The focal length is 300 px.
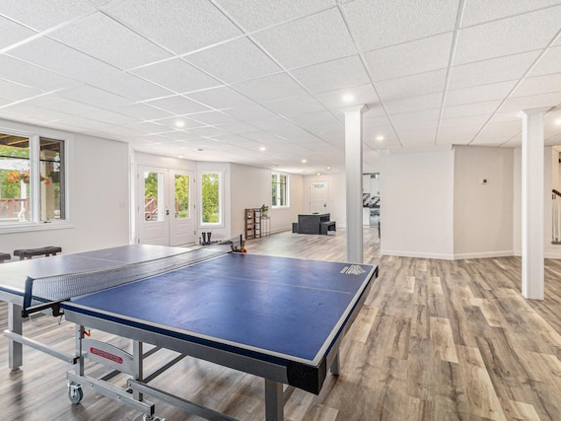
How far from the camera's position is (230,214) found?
30.8 feet

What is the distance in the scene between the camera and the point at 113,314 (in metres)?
1.31

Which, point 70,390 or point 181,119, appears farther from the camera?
point 181,119

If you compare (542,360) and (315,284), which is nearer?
(315,284)

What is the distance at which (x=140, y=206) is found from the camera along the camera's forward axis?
7.36 m

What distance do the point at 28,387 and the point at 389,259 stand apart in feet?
20.5

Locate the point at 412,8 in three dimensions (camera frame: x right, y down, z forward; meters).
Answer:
(0.83, -1.27, 1.89)

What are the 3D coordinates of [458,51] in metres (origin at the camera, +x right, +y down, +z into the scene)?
(1.43, -1.28, 2.42)

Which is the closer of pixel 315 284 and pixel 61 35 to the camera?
pixel 315 284

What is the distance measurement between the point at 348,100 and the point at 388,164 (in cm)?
418

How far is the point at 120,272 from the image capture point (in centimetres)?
203

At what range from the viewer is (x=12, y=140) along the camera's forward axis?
4.64m

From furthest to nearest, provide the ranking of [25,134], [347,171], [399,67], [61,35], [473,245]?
[473,245] → [25,134] → [347,171] → [399,67] → [61,35]

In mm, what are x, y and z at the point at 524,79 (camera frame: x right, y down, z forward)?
(2397, -1292, 2986)

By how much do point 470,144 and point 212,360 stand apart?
7.25 metres

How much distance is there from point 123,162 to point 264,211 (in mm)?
5895

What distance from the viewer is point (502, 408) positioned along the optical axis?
6.21 feet

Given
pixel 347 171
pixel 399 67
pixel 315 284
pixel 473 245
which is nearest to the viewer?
pixel 315 284

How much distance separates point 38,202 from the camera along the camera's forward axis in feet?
16.0

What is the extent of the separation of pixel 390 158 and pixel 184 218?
586 centimetres

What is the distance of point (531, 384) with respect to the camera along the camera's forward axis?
215 cm

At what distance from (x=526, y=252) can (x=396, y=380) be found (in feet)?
10.2

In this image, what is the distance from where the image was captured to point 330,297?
1.55m
